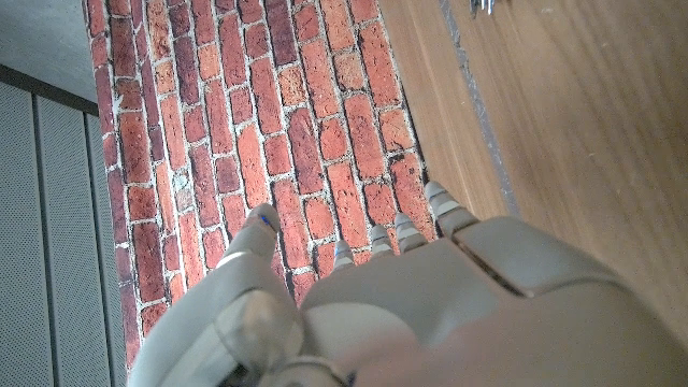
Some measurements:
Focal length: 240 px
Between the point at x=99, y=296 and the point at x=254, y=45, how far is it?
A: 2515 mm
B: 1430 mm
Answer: B: 1430 mm
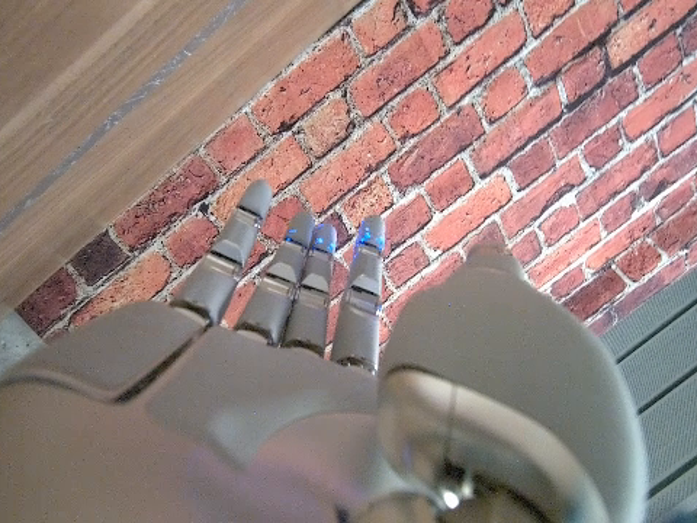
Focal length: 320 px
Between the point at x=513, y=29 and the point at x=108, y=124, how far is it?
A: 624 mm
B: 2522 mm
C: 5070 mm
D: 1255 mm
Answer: A: 624 mm
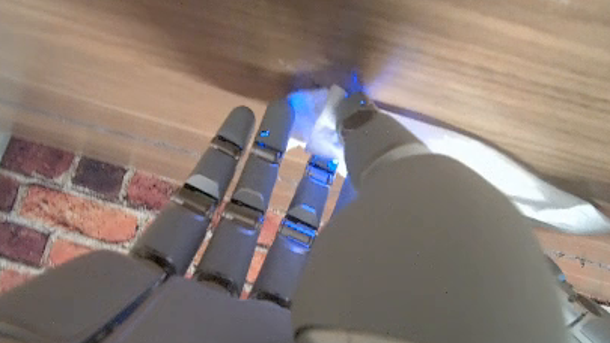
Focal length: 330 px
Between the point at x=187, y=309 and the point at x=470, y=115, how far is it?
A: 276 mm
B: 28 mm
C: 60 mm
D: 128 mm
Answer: D: 128 mm
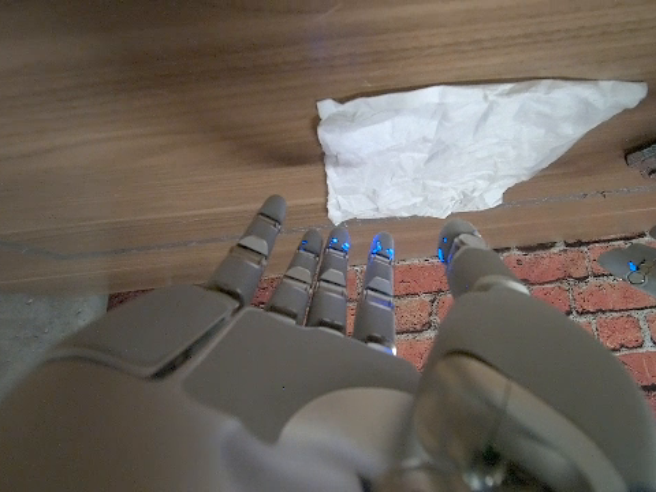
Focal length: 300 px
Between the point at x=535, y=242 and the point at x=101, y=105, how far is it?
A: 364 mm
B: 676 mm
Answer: B: 676 mm
